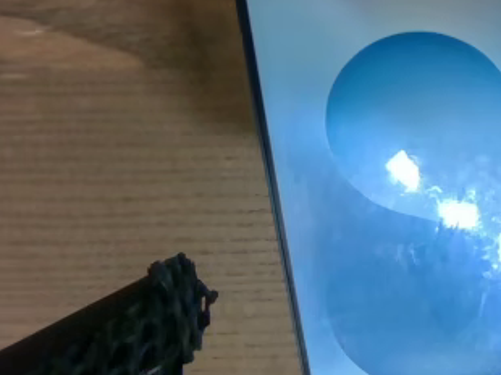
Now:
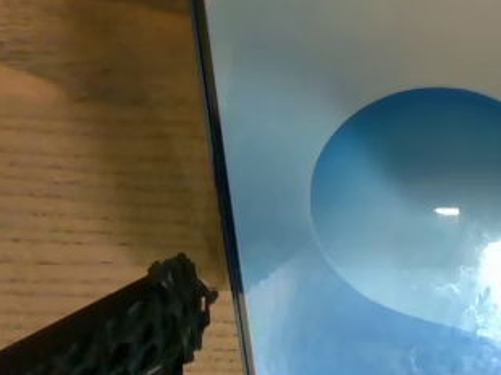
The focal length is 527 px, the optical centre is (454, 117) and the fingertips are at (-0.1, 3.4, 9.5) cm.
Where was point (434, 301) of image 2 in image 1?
[424, 201]
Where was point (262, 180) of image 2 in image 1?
[290, 110]
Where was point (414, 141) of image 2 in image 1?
[398, 74]
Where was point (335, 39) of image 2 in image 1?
[337, 2]
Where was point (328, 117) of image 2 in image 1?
[336, 60]
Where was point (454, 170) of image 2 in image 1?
[429, 95]
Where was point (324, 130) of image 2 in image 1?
[333, 70]
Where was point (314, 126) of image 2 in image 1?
[325, 68]
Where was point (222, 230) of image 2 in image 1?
[261, 156]
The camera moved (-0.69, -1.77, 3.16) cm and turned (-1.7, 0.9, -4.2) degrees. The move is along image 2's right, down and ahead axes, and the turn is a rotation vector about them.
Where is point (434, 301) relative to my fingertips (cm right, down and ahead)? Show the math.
In image 1: (424, 201)
Lens distortion: small
With the camera's turn undone = (424, 201) rotated by (1.7, -0.9, 4.2) degrees = (410, 182)
Disparity in y = 182 - 301 = -119 px
Pixels from centre = 182 - 117 = 65 px
Depth = (focal length * move down - pixels from centre * move ahead) / disparity = (527 * (-1.77) - 65 * 3.16) / (-119) = (-932.79 - 205.4) / (-119) = -1138.19 / (-119) = 9.6 cm
Right of the camera = (x - centre x) * depth / focal length = (434 - 454) * 9.6 / 527 = -0.4 cm
Down from the camera = (y - centre y) * depth / focal length = (301 - 117) * 9.6 / 527 = 3.4 cm
Offset = (right, down, depth) - fingertips = (-0.4, 3.4, 9.6) - (-0.1, 3.4, 9.5) = (-0.3, 0.0, 0.1) cm
If I closed now, would that point be between the fingertips? yes
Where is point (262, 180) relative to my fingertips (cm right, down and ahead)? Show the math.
In image 1: (290, 110)
Lens distortion: small
With the camera's turn undone = (290, 110) rotated by (1.7, -0.9, 4.2) degrees = (282, 82)
Disparity in y = 82 - 180 = -98 px
Pixels from centre = 82 - 117 = -35 px
Depth = (focal length * move down - pixels from centre * move ahead) / disparity = (527 * (-1.77) - (-35) * 3.16) / (-98) = (-932.79 - (-110.6)) / (-98) = -822.19 / (-98) = 8.4 cm
Right of the camera = (x - centre x) * depth / focal length = (262 - 454) * 8.4 / 527 = -3.1 cm
Down from the camera = (y - centre y) * depth / focal length = (180 - 117) * 8.4 / 527 = 1.0 cm
Offset = (right, down, depth) - fingertips = (-3.1, 1.0, 8.4) - (-0.1, 3.4, 9.5) = (-3.0, -2.4, -1.1) cm
If I closed now, would that point be between the fingertips? no
